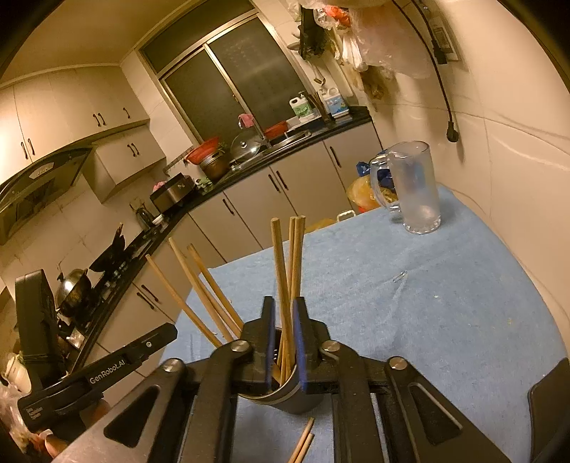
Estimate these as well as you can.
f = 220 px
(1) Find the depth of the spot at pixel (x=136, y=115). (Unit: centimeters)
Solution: 136.1
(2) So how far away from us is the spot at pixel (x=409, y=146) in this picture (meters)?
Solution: 0.287
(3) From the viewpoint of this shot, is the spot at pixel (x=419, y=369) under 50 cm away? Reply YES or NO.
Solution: YES
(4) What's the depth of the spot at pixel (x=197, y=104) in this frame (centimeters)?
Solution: 155.4
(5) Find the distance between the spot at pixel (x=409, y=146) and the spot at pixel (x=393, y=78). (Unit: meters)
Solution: 0.512
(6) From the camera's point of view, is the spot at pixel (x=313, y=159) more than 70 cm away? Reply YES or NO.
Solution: YES
